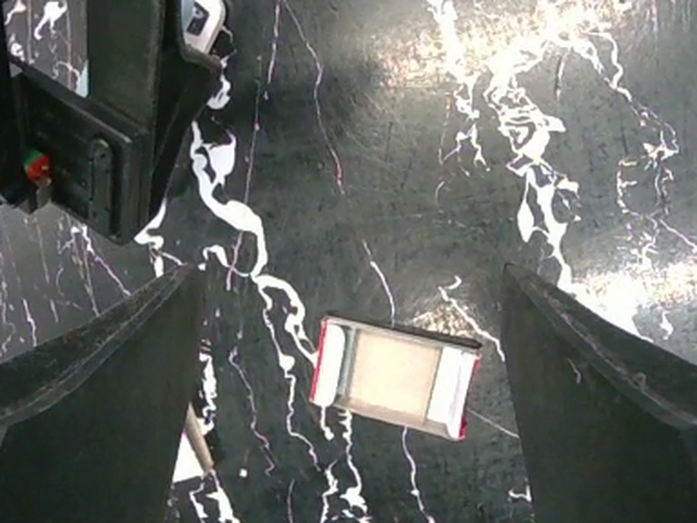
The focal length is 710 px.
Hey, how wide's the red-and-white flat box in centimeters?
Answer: around 4.4 centimeters
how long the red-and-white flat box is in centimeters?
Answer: around 6.7 centimeters
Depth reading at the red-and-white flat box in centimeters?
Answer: around 31.5 centimeters
